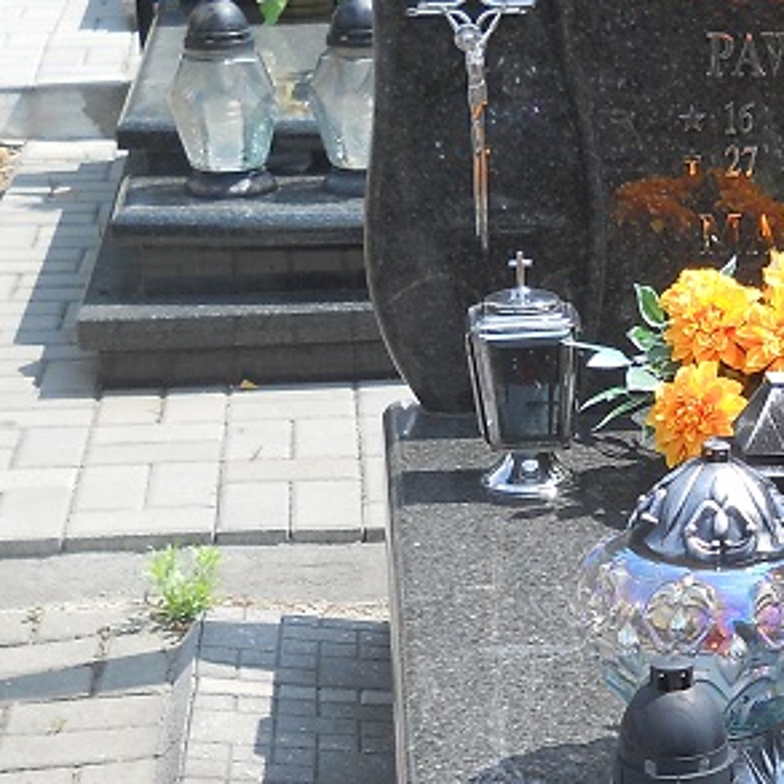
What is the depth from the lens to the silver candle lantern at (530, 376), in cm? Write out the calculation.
Edge pixels: (523, 254), (523, 499)
Real size parallel to the image plane ≈ 29.5 cm
Size in the image = 499 - 254 = 245 px
Focal length ≈ 2590 px
Distance from the camera = focal length × real size / size in the image = 2590 × 29.5 / 245 = 311.9 cm
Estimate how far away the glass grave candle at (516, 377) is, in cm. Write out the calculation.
Edge pixels: (522, 255), (522, 499)
Real size parallel to the image plane ≈ 29.5 cm
Size in the image = 499 - 255 = 244 px
Distance from the camera = focal length × real size / size in the image = 2590 × 29.5 / 244 = 313.1 cm
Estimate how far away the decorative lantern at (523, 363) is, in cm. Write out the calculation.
Edge pixels: (521, 254), (504, 497)
Real size parallel to the image plane ≈ 29.5 cm
Size in the image = √((521 - 504)² + (497 - 254)²) = 244 px
Distance from the camera = focal length × real size / size in the image = 2590 × 29.5 / 244 = 313.1 cm
